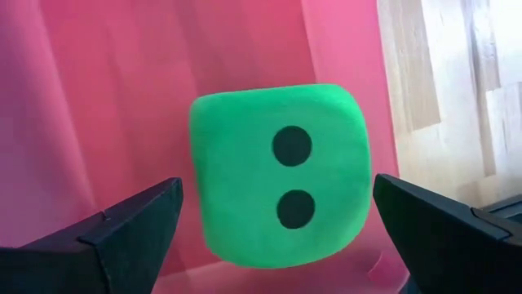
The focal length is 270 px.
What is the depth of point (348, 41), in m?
0.193
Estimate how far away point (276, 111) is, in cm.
10.8
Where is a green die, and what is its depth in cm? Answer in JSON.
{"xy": [280, 137], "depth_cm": 10.8}
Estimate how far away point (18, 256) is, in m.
0.042
